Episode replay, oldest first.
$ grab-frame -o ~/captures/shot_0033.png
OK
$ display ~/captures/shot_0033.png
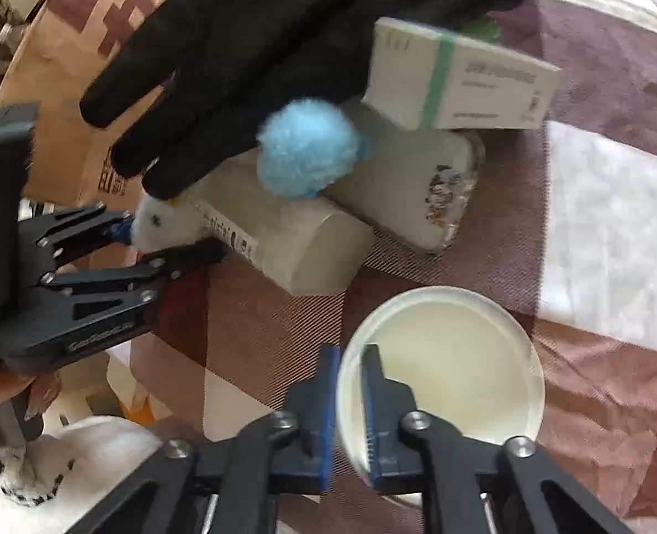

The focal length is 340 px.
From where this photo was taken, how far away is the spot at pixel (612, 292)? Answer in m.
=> 0.124
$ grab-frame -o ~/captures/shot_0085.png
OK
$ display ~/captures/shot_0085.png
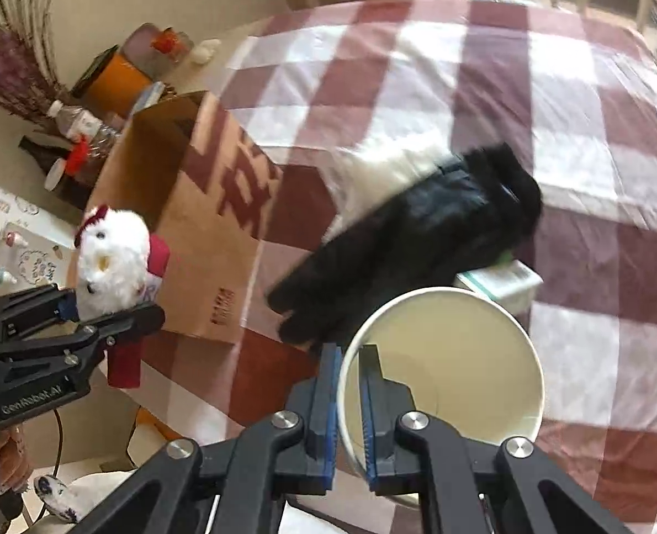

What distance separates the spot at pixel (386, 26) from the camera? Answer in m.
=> 0.454
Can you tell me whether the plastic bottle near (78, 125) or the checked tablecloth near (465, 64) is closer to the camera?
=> checked tablecloth
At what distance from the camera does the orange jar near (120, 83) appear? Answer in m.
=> 0.591
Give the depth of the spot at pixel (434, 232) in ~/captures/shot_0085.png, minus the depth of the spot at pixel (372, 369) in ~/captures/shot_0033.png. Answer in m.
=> 0.122
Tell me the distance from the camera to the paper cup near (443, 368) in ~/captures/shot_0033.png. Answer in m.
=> 0.140
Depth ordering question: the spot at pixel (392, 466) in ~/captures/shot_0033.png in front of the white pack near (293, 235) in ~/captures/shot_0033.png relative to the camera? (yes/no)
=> Yes.
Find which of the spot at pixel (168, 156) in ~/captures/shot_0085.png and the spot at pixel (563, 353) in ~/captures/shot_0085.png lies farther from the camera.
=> spot at pixel (168, 156) in ~/captures/shot_0085.png
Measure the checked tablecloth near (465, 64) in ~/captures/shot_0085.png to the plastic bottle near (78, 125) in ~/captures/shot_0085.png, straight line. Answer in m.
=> 0.677
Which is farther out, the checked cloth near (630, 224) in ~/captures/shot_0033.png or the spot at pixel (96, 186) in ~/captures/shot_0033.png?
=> spot at pixel (96, 186) in ~/captures/shot_0033.png
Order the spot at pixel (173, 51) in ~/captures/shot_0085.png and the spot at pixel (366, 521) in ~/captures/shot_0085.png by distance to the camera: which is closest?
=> spot at pixel (366, 521) in ~/captures/shot_0085.png
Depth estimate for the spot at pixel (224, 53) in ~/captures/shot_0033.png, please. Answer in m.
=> 0.104
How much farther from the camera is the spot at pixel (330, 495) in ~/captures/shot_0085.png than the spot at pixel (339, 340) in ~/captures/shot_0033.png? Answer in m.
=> 0.102
